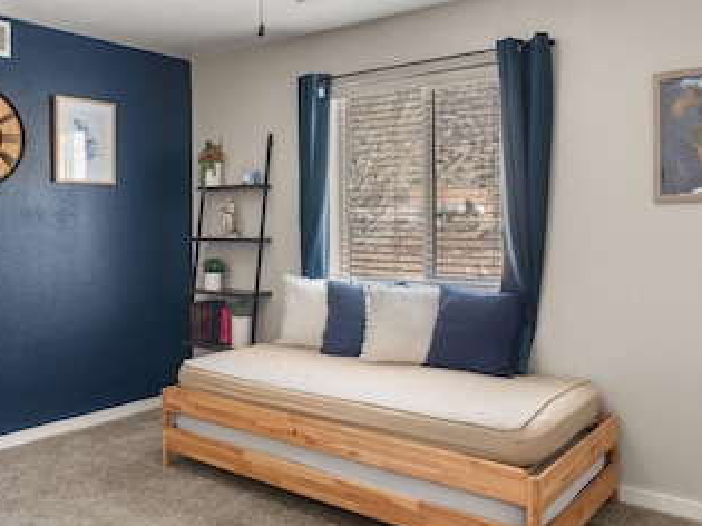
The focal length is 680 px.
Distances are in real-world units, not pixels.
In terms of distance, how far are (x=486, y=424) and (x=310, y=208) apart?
2.02 meters

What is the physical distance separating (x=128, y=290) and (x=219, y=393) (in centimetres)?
150

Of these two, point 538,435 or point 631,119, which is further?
point 631,119

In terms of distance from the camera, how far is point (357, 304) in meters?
3.83

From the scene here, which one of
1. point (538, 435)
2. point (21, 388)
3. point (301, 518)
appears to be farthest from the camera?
point (21, 388)

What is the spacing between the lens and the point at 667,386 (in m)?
3.18

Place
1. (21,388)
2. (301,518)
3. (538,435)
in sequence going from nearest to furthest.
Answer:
(538,435)
(301,518)
(21,388)

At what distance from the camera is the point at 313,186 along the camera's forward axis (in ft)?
13.8

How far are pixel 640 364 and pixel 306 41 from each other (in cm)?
272

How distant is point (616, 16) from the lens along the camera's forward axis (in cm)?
320

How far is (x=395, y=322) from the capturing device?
142 inches

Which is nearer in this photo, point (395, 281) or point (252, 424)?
point (252, 424)

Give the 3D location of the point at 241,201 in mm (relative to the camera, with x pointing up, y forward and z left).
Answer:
(441, 4752, 784)

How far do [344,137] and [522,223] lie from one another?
4.44 feet

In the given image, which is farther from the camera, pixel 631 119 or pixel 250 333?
pixel 250 333

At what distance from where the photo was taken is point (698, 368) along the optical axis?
10.2 ft

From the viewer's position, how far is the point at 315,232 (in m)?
4.23

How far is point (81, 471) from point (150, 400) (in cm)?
126

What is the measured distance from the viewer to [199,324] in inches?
178

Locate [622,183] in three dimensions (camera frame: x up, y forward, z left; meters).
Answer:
(0.38, 3.23, -1.25)

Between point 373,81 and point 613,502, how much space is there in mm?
2557

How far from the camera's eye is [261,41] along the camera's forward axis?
4477 mm

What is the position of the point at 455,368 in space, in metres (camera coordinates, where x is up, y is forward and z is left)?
(-0.51, 3.41, -0.51)
